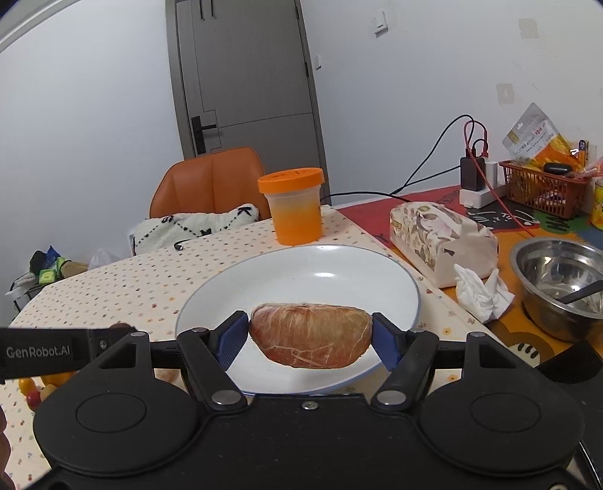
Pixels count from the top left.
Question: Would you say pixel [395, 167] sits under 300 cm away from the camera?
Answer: yes

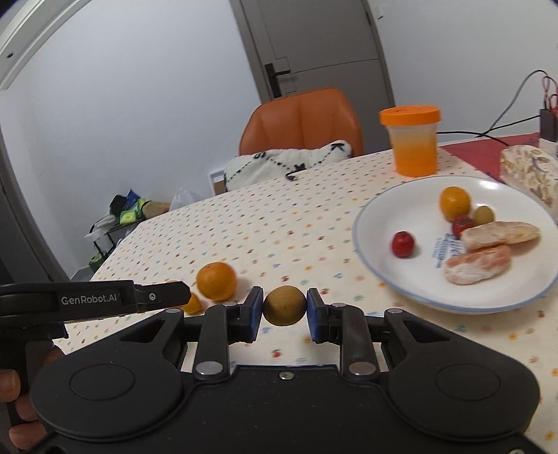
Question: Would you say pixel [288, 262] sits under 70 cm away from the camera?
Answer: yes

